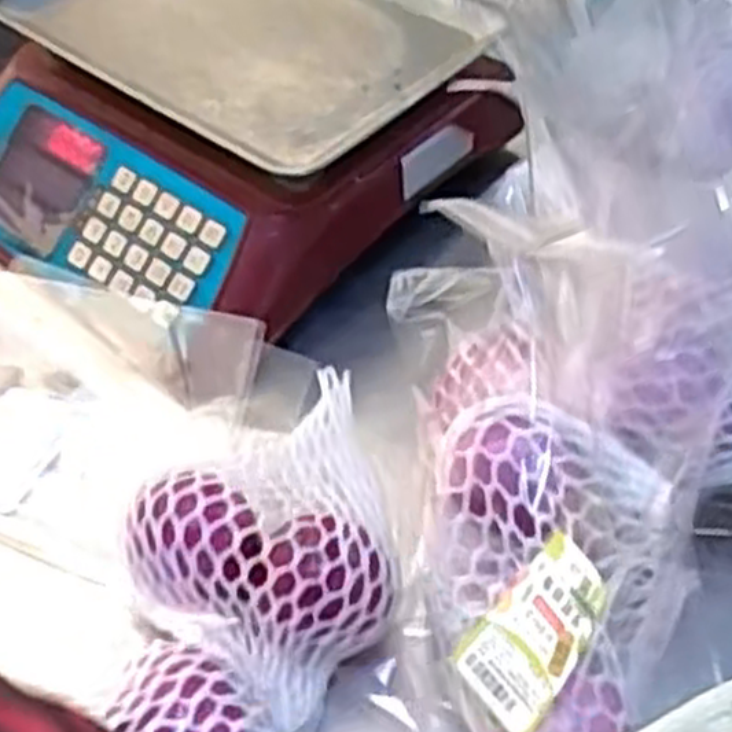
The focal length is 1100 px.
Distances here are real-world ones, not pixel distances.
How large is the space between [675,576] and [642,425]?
70 mm

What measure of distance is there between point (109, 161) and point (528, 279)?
13.03 inches

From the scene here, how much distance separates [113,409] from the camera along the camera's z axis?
0.689 metres

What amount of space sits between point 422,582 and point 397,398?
6.51 inches

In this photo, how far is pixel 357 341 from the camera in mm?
742

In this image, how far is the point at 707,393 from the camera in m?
0.536

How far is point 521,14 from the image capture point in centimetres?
74.0

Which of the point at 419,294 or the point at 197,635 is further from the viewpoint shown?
the point at 419,294

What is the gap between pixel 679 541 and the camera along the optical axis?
516mm

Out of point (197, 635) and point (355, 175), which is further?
point (355, 175)

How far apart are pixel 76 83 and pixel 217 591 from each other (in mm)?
401

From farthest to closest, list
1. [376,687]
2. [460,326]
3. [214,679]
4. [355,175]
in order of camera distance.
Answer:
[355,175] > [460,326] > [376,687] > [214,679]

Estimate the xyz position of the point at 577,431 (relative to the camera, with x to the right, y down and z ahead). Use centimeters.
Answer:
(9.9, 3.1, 52.3)

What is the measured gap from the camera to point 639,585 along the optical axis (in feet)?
1.693

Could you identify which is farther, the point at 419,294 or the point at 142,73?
the point at 142,73

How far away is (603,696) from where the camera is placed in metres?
0.492

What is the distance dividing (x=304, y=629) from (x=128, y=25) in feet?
1.640

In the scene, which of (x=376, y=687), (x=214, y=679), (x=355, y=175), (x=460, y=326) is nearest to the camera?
(x=214, y=679)

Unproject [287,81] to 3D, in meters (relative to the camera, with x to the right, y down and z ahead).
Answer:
(-0.052, -0.190, 0.726)

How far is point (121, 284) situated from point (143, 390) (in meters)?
0.073

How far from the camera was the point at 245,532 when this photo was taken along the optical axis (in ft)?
1.755

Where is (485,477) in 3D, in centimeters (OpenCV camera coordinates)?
(5.6, 5.2, 52.6)

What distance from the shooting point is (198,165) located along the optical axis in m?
0.709
